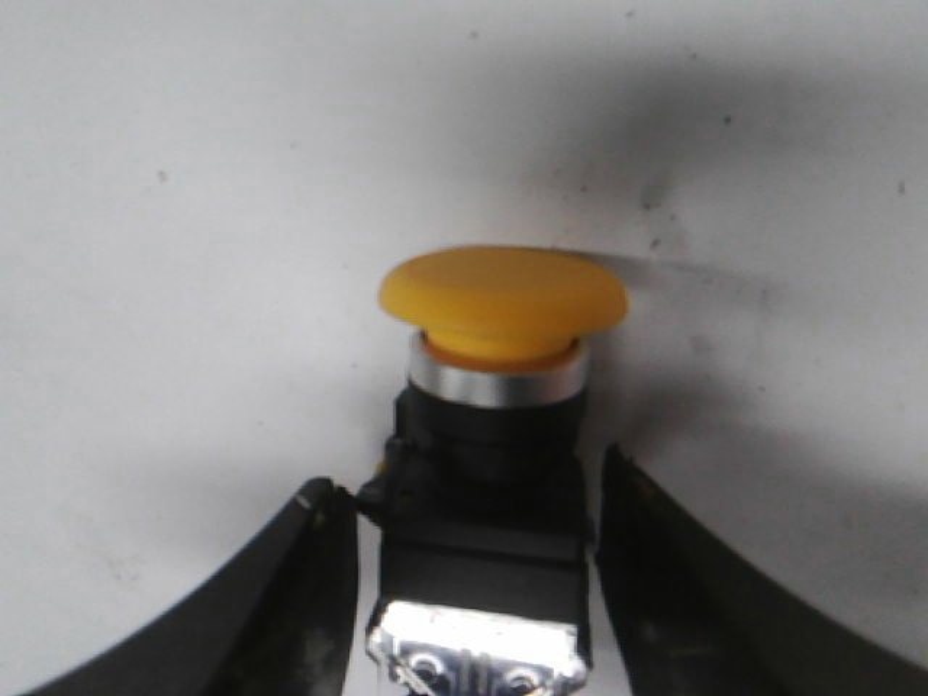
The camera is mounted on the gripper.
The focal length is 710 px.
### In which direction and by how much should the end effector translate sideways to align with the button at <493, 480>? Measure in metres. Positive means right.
0.002

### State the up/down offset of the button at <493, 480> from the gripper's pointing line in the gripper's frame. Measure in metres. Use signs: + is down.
-0.013

